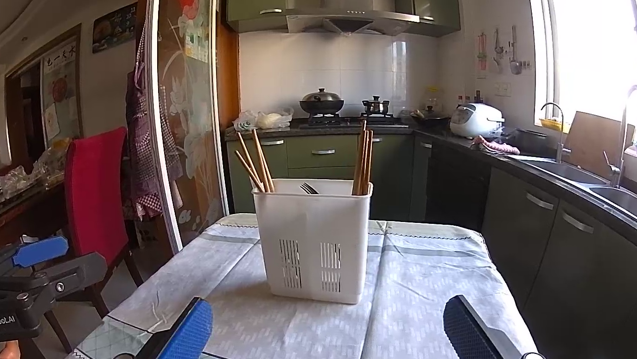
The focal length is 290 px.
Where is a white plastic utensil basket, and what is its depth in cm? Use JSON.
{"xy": [312, 238], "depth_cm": 34.3}
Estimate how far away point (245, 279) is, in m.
0.437
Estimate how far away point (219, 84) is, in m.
1.659
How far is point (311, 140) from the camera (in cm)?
178.5
